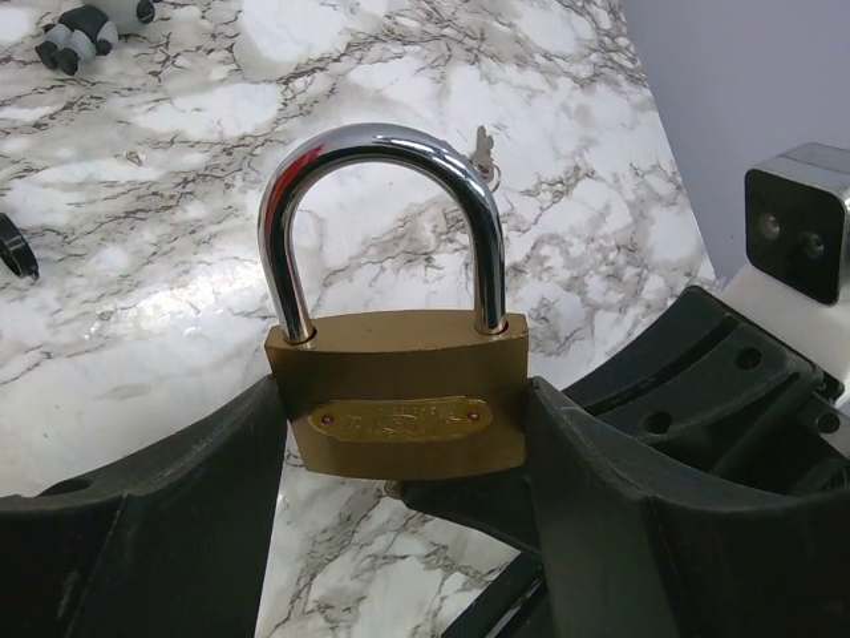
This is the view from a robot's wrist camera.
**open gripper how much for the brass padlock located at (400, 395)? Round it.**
Something like 0.06 meters.

